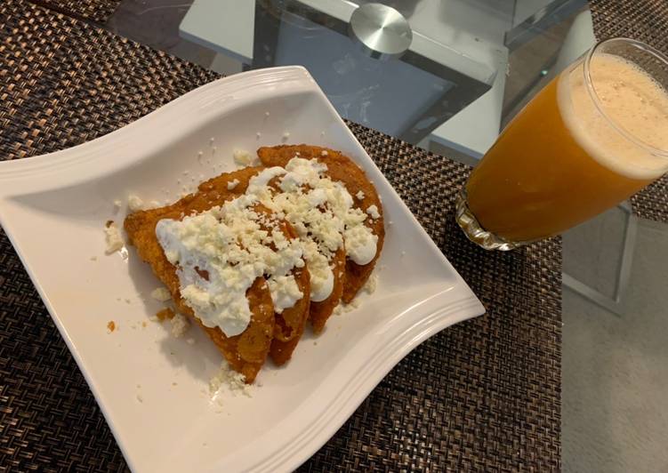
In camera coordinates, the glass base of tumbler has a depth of 60.3 centimetres.
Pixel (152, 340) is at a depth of 48.6 centimetres.
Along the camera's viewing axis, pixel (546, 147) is 52.5 centimetres out.
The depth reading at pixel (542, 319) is 60.1 centimetres.
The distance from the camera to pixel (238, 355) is 48.3 centimetres.
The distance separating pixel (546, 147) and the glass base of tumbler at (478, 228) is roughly 10.0 centimetres.
